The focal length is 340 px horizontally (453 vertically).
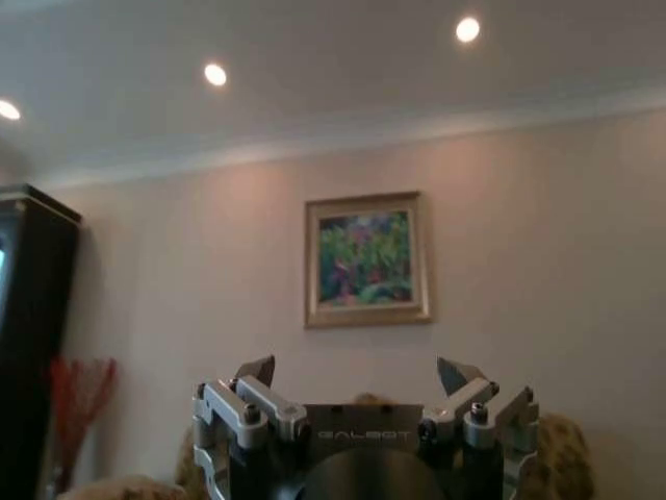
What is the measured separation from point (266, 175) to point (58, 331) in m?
1.710

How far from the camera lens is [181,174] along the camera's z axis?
263.4 centimetres

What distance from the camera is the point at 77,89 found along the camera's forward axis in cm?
221.3

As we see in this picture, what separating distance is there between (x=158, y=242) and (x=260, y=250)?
2.669 feet

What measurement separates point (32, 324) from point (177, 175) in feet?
3.915

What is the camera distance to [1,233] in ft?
7.242

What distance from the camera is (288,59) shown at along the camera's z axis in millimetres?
2066

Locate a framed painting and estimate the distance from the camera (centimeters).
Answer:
[366, 259], 222.0 centimeters

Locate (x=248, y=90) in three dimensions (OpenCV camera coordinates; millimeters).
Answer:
(-586, -834, 2256)

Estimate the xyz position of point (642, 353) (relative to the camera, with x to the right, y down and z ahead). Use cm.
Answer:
(170.0, 40.2, 186.1)

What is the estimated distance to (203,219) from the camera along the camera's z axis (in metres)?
2.503

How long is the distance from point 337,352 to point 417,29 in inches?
59.16

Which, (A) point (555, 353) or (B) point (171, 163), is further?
(B) point (171, 163)

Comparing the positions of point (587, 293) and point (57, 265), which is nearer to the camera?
point (587, 293)

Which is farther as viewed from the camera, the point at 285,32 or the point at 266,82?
the point at 266,82

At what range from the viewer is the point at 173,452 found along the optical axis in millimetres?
2117

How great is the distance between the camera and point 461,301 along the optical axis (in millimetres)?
2084

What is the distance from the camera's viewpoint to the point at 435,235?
2197mm
